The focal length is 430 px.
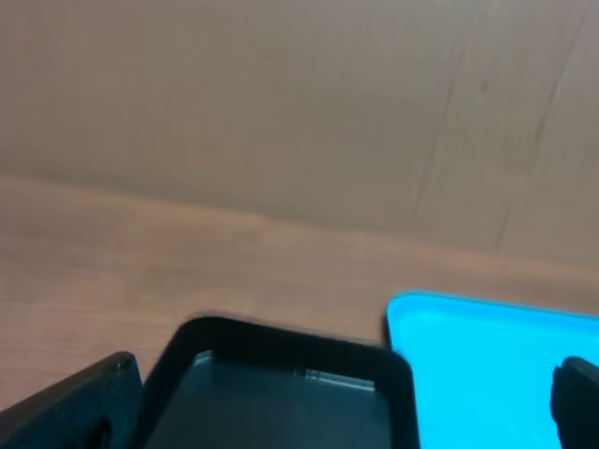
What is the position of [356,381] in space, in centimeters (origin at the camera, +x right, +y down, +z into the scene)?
(4.9, 13.3, 35.6)

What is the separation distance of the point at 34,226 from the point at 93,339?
0.224m

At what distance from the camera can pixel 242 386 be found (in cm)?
34.5

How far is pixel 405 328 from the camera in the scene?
438 mm

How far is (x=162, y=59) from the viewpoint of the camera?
1.908 feet

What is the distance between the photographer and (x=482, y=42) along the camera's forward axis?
0.535 meters

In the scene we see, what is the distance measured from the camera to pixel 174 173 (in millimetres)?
645

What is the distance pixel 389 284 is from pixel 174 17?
0.431 meters

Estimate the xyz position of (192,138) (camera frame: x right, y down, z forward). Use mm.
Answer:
(-148, -121, 621)

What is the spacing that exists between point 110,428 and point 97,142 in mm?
619

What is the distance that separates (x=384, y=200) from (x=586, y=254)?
35.2cm

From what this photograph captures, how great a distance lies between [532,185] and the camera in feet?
1.997

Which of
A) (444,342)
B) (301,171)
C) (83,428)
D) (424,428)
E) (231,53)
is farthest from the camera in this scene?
(301,171)

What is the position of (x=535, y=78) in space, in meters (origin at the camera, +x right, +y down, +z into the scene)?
(0.321, -0.200, 0.547)

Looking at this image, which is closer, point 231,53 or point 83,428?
point 83,428

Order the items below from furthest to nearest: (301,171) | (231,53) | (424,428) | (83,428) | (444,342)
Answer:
(301,171)
(231,53)
(444,342)
(424,428)
(83,428)

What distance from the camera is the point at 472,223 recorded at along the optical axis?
640mm

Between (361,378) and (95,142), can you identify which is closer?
(361,378)

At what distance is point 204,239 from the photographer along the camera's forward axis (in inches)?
21.87

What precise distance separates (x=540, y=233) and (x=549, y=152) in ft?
0.428

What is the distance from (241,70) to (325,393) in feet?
1.391

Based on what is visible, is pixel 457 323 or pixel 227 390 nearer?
pixel 227 390

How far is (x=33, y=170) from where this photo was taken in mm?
659
